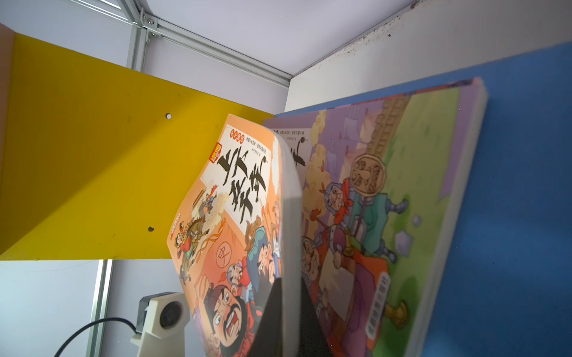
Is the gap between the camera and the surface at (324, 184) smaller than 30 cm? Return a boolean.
true
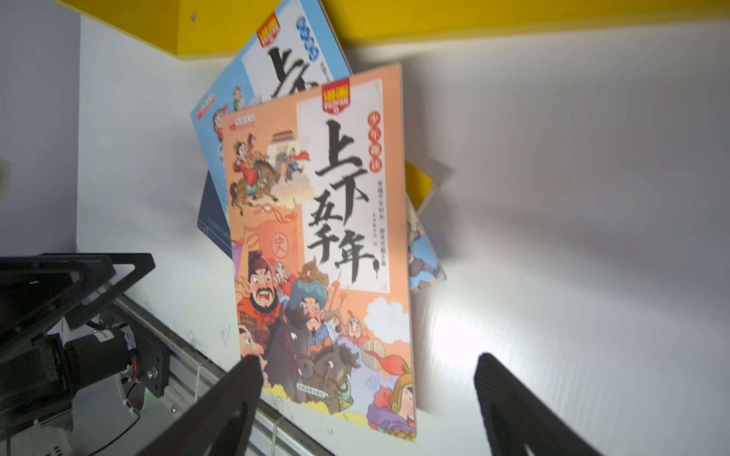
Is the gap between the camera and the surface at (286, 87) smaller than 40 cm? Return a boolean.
true
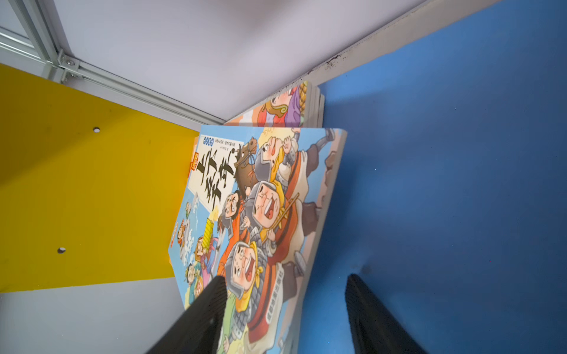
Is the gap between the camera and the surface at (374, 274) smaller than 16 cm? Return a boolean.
true
